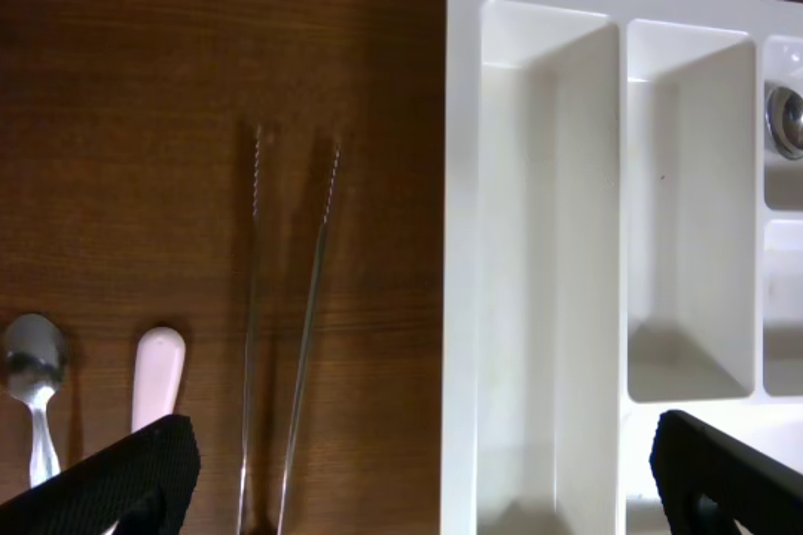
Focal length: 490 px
Which way, right or left in the camera's view, would the pink utensil @ (159, 370) move if kicked on the side turned toward the small spoon @ (33, 364)? Return JSON.
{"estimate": "right"}
Along the image's horizontal, which way should someone push the small spoon @ (33, 364) to move it toward the pink utensil @ (159, 370), left or right? Return JSON.
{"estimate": "right"}
